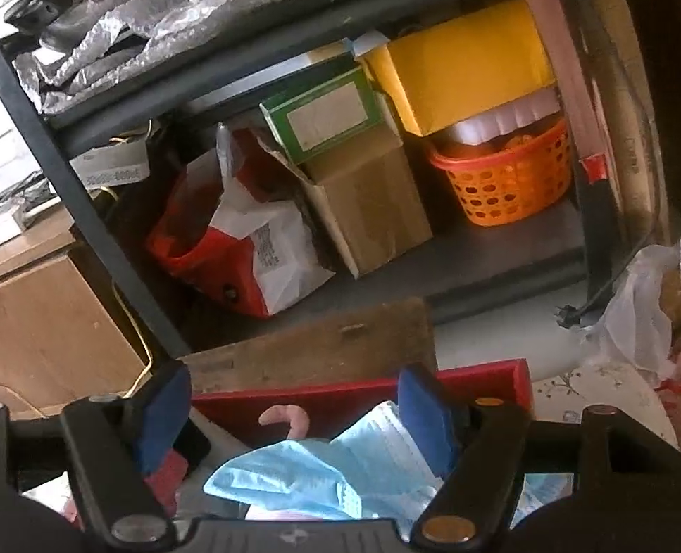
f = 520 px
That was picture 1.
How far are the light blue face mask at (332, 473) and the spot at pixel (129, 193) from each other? about 55.6 centimetres
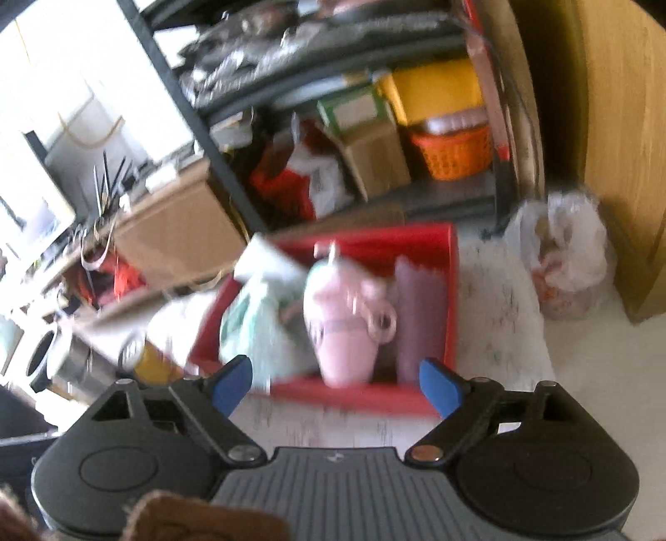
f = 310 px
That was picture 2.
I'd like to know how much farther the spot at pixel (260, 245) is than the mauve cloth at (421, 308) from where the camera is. about 12.0 centimetres
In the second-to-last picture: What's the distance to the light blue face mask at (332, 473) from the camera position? about 18.3 centimetres
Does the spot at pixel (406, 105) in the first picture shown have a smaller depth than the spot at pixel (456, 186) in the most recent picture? yes
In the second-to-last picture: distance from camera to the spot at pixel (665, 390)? about 45.2 centimetres
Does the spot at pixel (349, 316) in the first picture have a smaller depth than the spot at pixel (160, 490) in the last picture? no
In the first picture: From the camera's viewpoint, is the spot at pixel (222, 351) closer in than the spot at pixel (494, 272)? yes
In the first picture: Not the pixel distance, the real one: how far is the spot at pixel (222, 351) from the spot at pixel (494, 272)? about 33.5 centimetres
